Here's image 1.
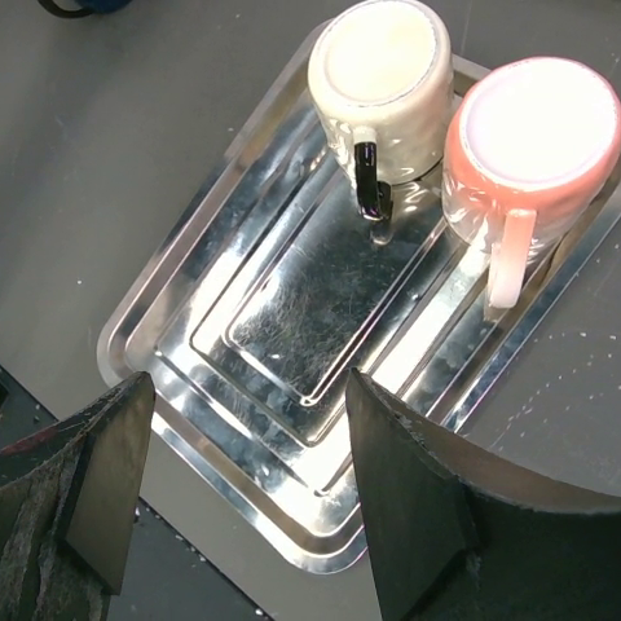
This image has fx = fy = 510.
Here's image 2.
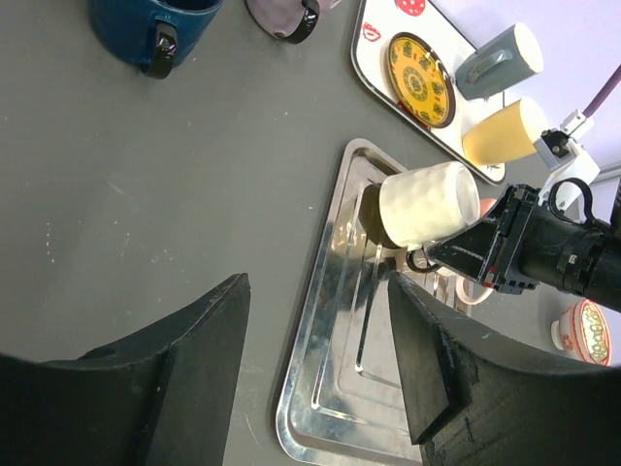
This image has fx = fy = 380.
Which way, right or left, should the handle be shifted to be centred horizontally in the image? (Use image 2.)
right
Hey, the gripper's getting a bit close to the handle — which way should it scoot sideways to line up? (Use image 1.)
right
